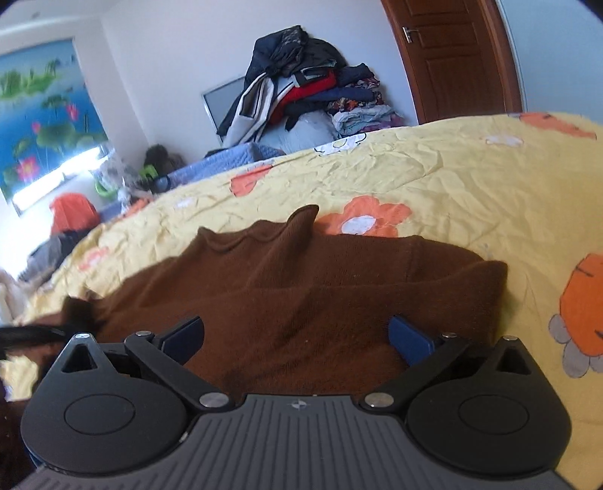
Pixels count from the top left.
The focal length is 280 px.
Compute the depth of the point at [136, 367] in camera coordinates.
The camera is 0.077 metres from the point at [136, 367].
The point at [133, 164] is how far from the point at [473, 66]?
It comes to 3.269 metres.
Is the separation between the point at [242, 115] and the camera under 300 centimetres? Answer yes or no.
yes
